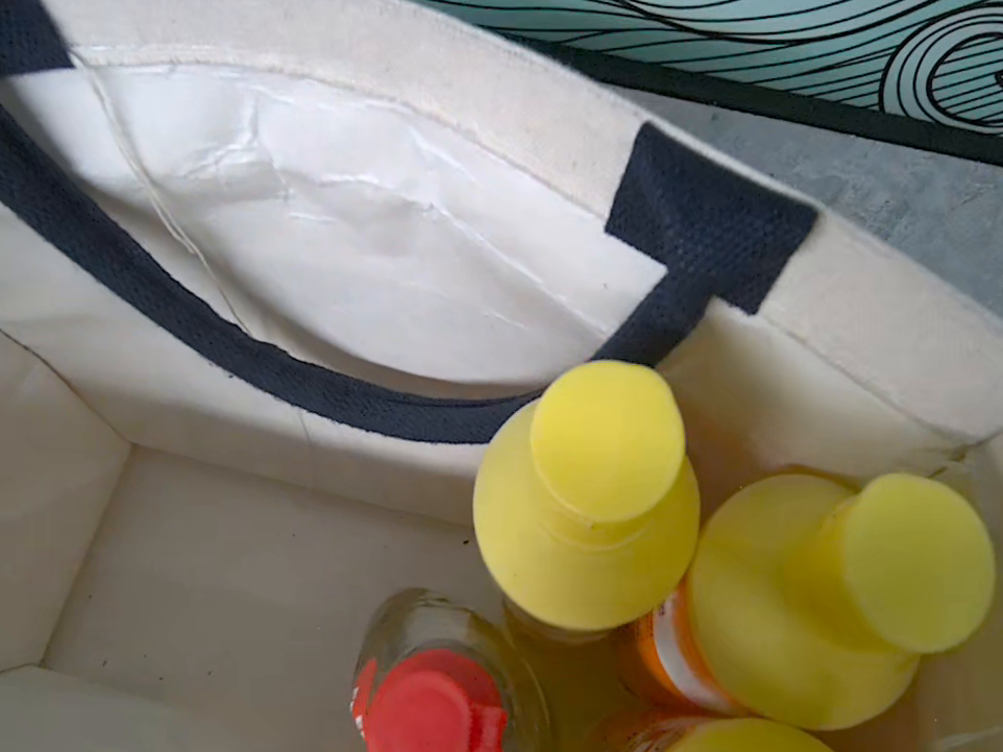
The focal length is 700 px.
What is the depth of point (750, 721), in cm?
14.4
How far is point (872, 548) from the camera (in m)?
0.116
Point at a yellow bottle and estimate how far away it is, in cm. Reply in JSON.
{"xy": [840, 581], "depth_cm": 11.8}
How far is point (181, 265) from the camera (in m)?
0.216
